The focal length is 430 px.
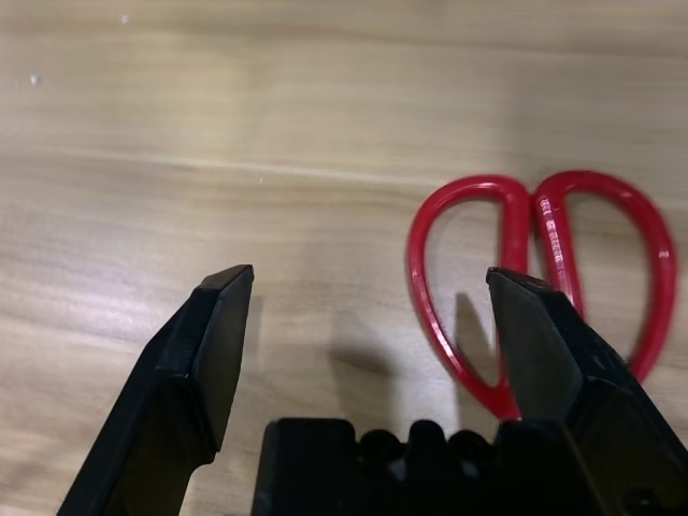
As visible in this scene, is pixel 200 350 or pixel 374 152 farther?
pixel 374 152

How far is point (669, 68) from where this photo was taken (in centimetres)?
16.3

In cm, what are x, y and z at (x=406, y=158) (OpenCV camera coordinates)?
(2.5, -4.0, 16.5)

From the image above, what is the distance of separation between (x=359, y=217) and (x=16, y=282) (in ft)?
0.446

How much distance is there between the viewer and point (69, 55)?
0.201m

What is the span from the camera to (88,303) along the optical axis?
160 millimetres

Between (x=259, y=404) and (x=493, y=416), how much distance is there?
0.250ft

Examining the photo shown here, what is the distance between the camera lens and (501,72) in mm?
172

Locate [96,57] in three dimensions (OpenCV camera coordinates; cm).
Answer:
(-11.6, -9.6, 19.8)

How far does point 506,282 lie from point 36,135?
0.204 metres

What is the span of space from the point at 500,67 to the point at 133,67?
162 mm

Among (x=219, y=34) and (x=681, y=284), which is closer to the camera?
(x=681, y=284)

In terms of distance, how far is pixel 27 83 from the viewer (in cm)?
19.8

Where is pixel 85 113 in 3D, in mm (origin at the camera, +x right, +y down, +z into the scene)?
(-115, -66, 188)

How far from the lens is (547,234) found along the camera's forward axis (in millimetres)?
145

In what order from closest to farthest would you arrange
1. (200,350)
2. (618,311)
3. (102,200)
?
(200,350)
(618,311)
(102,200)

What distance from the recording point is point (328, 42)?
18.6 cm

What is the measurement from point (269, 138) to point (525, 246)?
10.7 cm

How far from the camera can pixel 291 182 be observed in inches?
6.56

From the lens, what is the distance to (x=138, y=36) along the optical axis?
0.655ft

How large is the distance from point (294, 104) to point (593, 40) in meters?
0.125

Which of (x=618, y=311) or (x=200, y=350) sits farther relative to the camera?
(x=618, y=311)

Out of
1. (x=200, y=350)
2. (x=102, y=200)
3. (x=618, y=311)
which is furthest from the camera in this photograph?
(x=102, y=200)
